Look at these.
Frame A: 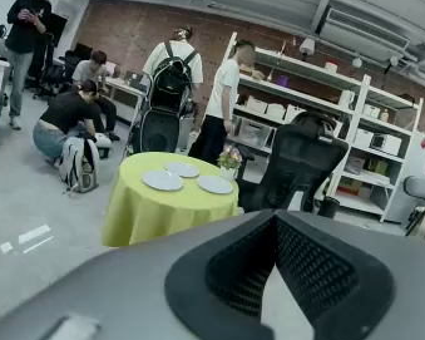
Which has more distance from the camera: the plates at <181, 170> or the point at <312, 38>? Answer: The point at <312, 38>
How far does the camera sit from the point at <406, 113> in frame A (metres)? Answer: ~1.90m
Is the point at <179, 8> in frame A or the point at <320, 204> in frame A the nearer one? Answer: The point at <320, 204> in frame A
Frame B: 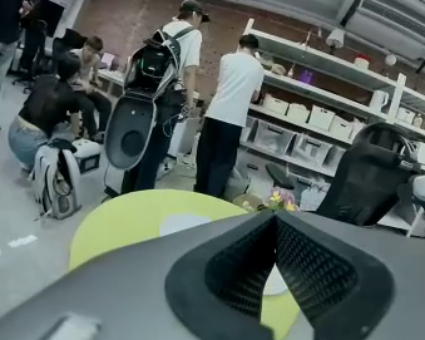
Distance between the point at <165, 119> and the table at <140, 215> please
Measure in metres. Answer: ~0.85m
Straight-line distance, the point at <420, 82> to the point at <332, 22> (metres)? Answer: ~1.74m
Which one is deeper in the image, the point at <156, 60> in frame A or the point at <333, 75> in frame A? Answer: The point at <333, 75> in frame A
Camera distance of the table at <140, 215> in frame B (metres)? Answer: ~0.49m
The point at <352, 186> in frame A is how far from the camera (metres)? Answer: ~2.54m
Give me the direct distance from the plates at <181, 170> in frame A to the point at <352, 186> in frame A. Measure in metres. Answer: ~2.90m
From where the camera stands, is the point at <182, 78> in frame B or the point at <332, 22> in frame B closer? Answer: The point at <182, 78> in frame B
